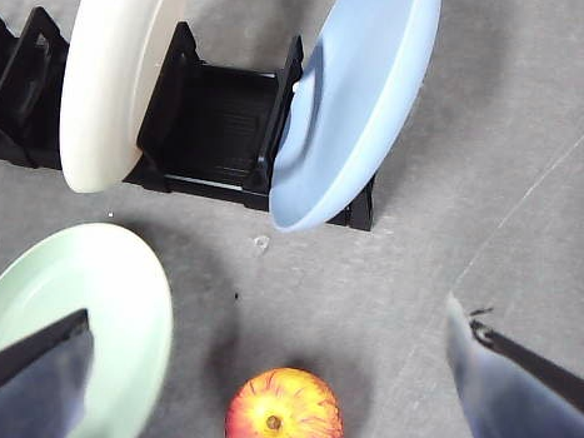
**closest to cam between the blue plate at [358, 79] and the rack at [220, 135]?**
blue plate

**Distance of the cream-white plate at [120, 49] from the lens in cm?**
29.8

**Tell me which of point [449, 179] and the apple at [284, 424] sits nearer to the lens.**
apple at [284, 424]

**What's nearer the camera in this picture, point [424, 203] or point [559, 437]?**
point [559, 437]

